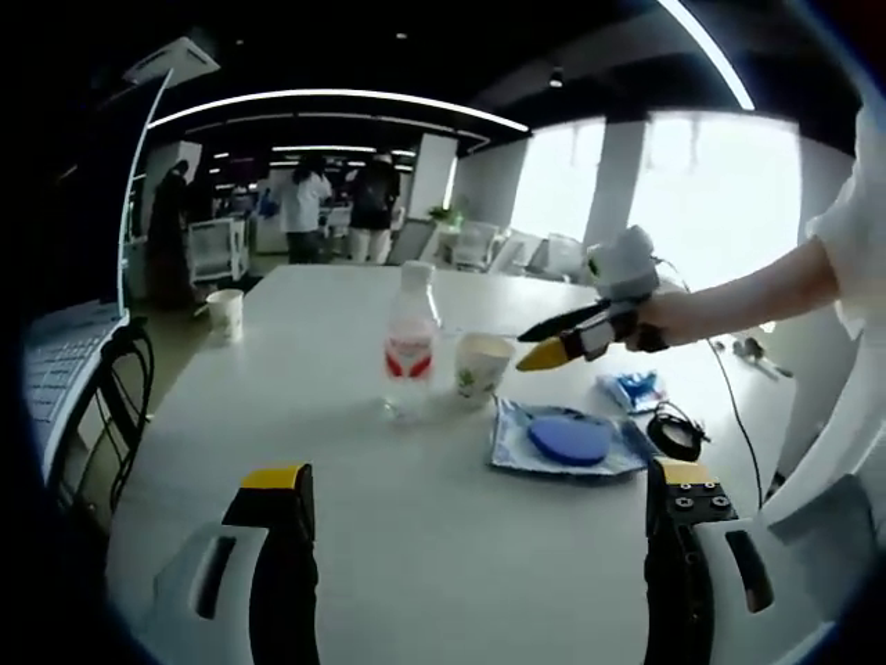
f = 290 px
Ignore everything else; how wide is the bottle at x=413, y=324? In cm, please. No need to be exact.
5 cm
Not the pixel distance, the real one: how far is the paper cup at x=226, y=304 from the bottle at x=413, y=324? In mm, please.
347 mm
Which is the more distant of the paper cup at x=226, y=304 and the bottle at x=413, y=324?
The paper cup
